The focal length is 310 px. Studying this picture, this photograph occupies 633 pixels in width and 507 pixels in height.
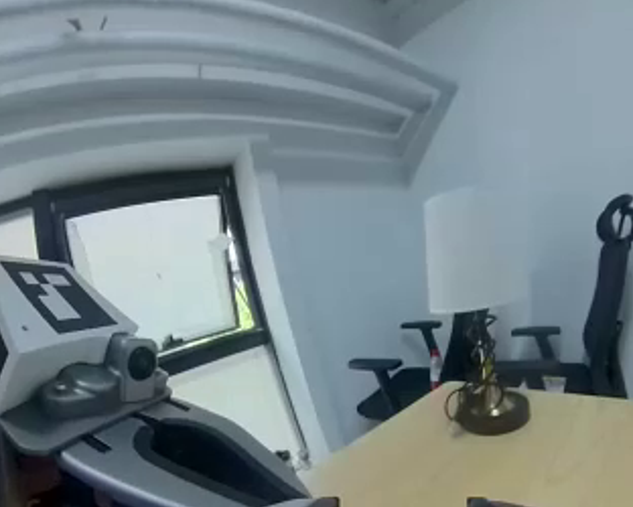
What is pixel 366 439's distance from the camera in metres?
0.486

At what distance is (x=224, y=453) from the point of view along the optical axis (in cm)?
14.1

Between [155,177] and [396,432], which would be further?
[155,177]

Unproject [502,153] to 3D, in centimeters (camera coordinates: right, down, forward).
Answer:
(88.7, -55.9, 140.2)

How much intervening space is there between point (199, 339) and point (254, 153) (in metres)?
1.020

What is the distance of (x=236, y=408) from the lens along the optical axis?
150.2 cm

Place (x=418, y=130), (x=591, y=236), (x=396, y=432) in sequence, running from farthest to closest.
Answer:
(x=418, y=130) → (x=591, y=236) → (x=396, y=432)

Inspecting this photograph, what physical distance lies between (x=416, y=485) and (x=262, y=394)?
1.412 m

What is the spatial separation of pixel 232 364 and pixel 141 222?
85.3cm

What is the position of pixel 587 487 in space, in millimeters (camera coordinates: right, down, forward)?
(290, 242, 181)

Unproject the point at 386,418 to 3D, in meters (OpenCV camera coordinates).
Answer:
(0.296, 0.741, 1.224)

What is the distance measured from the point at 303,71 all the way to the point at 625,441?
5.570 feet

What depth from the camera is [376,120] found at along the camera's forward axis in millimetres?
1933

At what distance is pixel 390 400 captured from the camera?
1.147 metres

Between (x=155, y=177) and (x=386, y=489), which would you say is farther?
(x=155, y=177)

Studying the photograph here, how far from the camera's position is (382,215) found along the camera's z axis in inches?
72.55

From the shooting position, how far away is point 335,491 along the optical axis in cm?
35.2

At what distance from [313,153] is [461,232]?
1.424 meters

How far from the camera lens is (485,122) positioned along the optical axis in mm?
1469

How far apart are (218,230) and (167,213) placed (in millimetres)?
279

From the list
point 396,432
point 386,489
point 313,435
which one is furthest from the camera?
point 313,435

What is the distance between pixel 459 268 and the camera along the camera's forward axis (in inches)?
15.63

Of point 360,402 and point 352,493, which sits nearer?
point 352,493
